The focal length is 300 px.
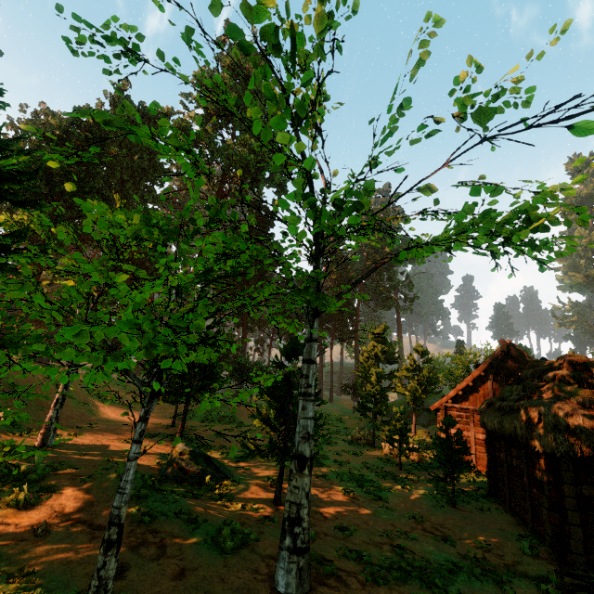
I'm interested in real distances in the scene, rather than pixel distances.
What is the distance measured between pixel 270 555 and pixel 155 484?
4.37 metres

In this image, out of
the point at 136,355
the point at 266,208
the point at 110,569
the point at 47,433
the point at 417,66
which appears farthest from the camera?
the point at 266,208

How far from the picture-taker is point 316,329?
25.7 feet

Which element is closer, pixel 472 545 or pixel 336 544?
pixel 336 544

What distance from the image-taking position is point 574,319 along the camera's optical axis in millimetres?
73625

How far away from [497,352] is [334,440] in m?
13.9

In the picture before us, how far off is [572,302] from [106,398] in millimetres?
102688

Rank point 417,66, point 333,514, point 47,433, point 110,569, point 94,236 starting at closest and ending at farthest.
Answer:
point 94,236
point 110,569
point 417,66
point 333,514
point 47,433

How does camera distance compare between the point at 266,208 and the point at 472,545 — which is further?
the point at 266,208

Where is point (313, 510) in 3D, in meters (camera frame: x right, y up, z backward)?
(0.61, -8.03, -11.20)

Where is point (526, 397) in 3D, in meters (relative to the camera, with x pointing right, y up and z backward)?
(9.79, -4.29, -12.66)

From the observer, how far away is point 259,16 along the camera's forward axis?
4730 millimetres

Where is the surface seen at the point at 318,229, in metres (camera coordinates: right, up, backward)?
(0.53, 1.64, -7.25)

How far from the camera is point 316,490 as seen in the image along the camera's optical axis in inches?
513

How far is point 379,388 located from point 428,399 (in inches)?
1013

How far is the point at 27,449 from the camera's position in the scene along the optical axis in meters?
12.6

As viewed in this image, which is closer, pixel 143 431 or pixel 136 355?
pixel 136 355

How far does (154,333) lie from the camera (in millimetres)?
3168

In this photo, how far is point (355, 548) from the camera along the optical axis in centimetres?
877

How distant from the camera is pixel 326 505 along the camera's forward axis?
38.6 ft

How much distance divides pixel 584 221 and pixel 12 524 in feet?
49.7

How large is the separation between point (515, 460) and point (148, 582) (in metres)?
13.9

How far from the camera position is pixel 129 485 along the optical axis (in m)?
5.09
